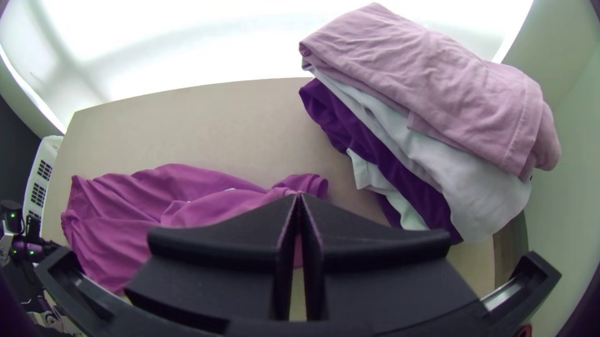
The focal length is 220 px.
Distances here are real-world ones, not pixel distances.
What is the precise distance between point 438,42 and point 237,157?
0.336 metres

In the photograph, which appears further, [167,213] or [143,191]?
[143,191]

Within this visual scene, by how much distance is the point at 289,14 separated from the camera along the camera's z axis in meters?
0.398

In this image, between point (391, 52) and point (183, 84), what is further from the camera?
point (183, 84)

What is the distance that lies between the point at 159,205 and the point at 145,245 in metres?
0.082

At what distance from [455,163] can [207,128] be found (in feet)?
1.279

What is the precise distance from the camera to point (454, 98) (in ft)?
0.522

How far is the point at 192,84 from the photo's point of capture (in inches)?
17.57

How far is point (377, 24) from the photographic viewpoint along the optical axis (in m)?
0.219

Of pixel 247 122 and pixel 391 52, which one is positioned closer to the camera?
pixel 391 52

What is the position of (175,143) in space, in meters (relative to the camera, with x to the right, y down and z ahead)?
(-0.242, 0.001, 0.367)

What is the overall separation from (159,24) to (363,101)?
0.490 metres

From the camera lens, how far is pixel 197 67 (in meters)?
0.480

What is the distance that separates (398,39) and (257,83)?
306 millimetres

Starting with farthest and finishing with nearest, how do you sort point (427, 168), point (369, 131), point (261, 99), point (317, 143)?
point (261, 99) → point (317, 143) → point (369, 131) → point (427, 168)

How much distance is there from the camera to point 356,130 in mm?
243

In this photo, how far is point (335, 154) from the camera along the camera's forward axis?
1.131 feet

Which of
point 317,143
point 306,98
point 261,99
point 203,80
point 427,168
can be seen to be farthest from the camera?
point 203,80

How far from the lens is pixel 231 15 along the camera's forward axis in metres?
0.388

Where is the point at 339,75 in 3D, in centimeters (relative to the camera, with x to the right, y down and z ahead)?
(4.4, -7.6, 23.0)

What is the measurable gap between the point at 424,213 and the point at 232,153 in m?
0.304

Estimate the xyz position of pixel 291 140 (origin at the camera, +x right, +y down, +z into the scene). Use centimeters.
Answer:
(-1.5, -0.5, 36.1)

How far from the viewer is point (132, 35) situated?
1.214 ft
